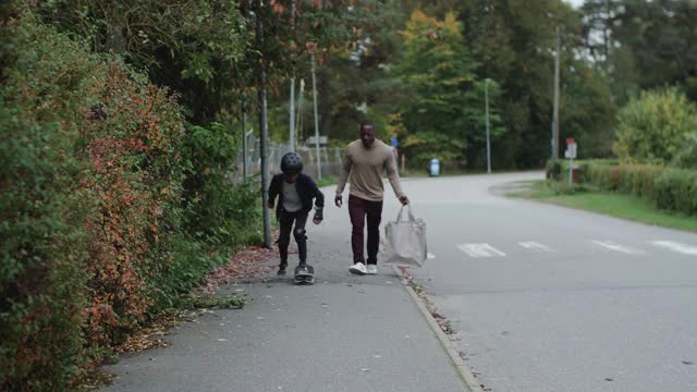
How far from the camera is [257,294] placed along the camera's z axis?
9.90m

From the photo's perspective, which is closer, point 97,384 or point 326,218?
point 97,384

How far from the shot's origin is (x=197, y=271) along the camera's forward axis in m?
9.49

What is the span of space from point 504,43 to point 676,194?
1971 inches

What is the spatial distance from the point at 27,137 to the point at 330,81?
5541 cm

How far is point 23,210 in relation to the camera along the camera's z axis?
431 cm

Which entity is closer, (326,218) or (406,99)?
(326,218)

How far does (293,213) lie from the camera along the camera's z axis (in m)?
10.9

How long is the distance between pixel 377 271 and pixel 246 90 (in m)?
3.35

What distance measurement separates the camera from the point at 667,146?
41.6 metres

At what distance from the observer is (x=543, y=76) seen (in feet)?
254

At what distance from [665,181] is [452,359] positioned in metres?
22.8

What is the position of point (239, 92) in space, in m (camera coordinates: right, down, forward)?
(-1.54, -1.46, 12.75)

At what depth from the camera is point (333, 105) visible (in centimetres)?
6097

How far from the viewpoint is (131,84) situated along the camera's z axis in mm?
7305

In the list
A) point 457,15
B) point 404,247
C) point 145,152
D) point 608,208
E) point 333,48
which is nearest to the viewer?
point 145,152

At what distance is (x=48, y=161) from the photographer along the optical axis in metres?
4.35

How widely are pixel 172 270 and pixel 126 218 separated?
84.2 inches

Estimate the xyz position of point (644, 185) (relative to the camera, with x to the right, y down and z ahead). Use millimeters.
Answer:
(10805, -378, 33125)

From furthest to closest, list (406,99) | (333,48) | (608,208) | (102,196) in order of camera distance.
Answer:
(406,99) → (608,208) → (333,48) → (102,196)

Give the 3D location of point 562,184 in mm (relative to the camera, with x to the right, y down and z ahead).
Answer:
(9967, -533, 42219)

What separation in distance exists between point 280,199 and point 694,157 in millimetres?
23503

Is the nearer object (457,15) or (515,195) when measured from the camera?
(515,195)
